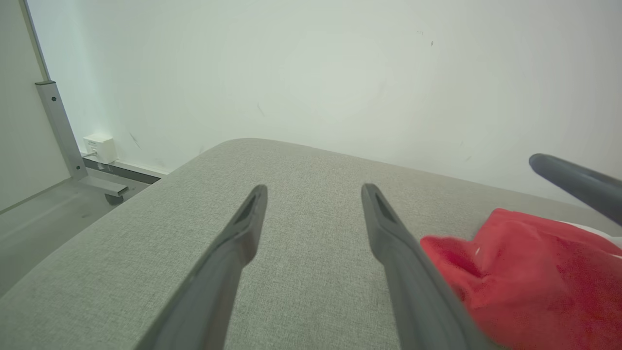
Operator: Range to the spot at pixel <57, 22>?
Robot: 66 centimeters.
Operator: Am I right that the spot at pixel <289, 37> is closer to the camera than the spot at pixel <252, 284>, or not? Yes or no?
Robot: No.
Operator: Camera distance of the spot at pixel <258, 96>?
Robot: 65 centimeters.
